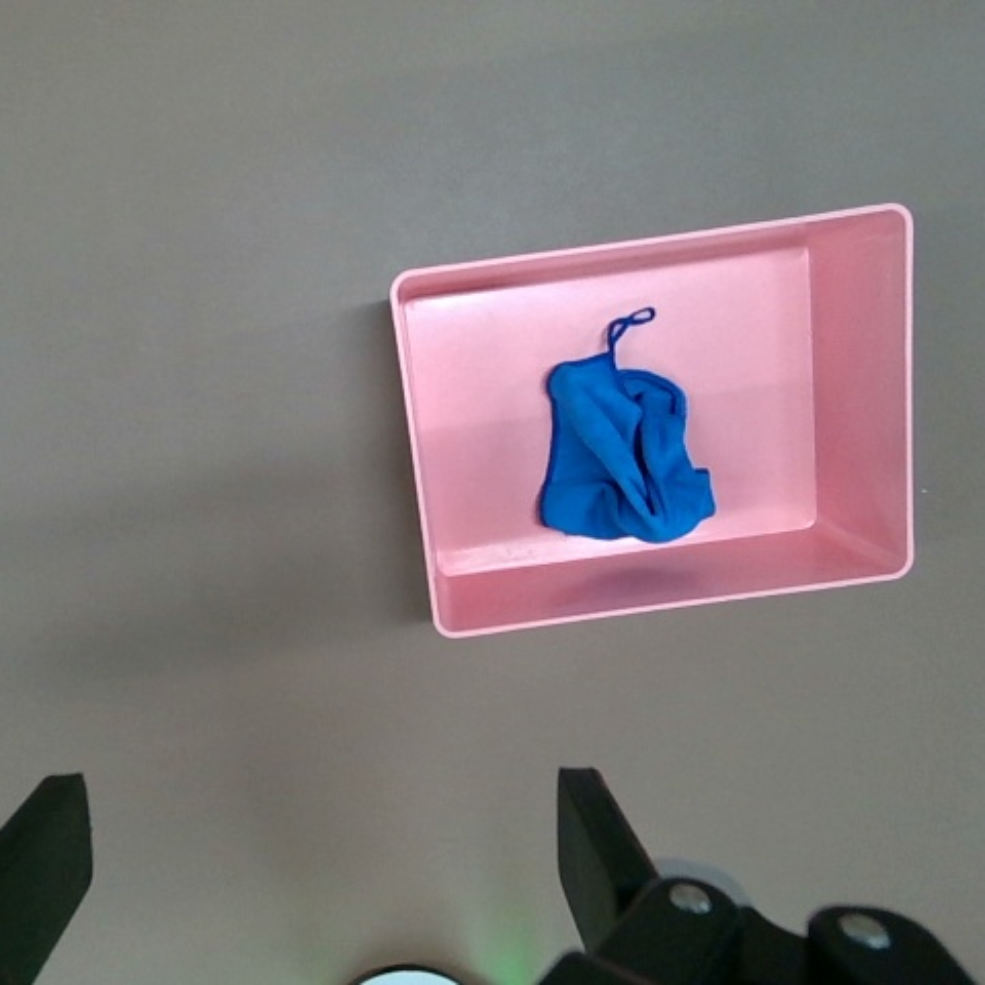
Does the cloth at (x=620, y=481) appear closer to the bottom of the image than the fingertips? No.
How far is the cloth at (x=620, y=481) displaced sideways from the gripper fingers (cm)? That's 17.9cm to the right.
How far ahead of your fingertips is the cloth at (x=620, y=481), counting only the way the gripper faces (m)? It's 0.375m.
